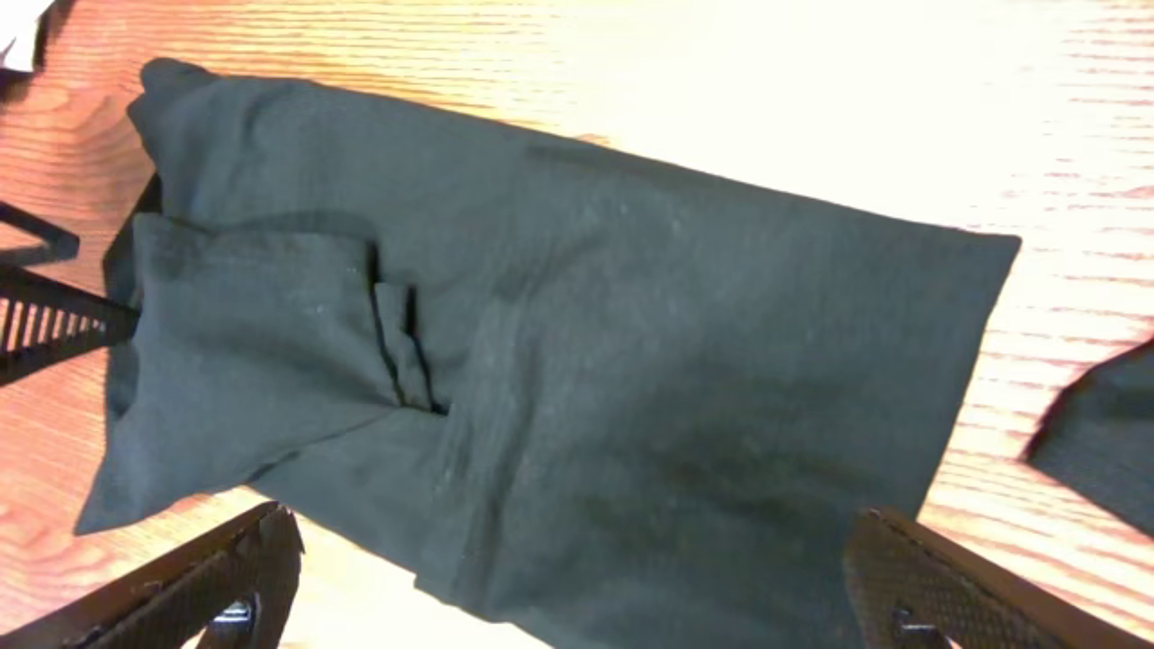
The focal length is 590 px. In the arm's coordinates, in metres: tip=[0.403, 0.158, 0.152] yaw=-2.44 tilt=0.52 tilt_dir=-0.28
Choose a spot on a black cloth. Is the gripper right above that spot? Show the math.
Black cloth: pixel (671, 350)
Where the gripper would land: (688, 404)
Error right in the image ≈ -0.008 m
Error up in the image ≈ 0.023 m
Image right, in the arm's axes = (cos(yaw), sin(yaw)) = (cos(-2.44), sin(-2.44)) = (-0.764, -0.645)
Image up, in the arm's axes = (-sin(yaw), cos(yaw)) = (0.645, -0.764)
Move = error right * image right + error up * image up = -0.008 * (-0.764, -0.645) + 0.023 * (0.645, -0.764) = (0.021, -0.012) m
New position = tip + move = (0.403, 0.158) + (0.021, -0.012) = (0.424, 0.146) m
Length of the move = sqrt(0.021^2 + (-0.012)^2) = 0.024 m
Lined up (within 0.02 m)? 0.024 >= 0.02, so no
